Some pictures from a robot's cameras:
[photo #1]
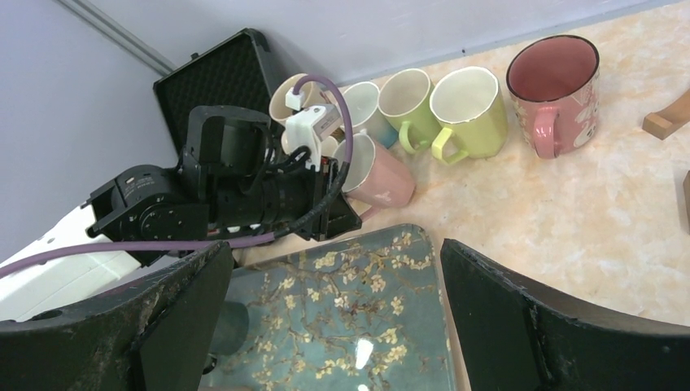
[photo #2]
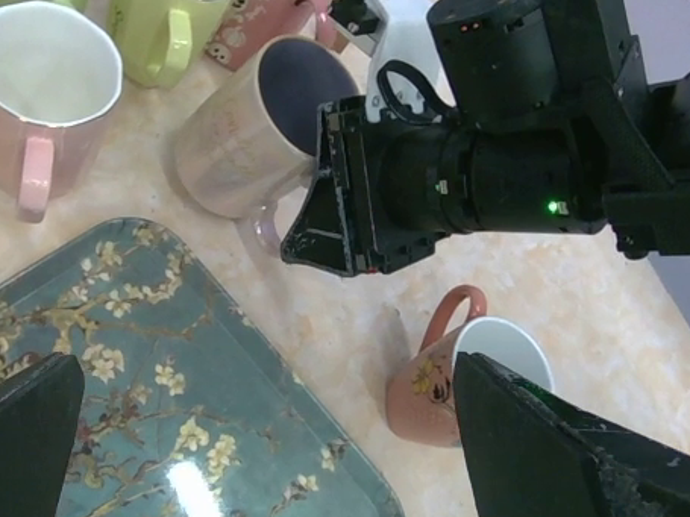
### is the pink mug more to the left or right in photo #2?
left

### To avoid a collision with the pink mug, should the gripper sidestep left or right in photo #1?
left

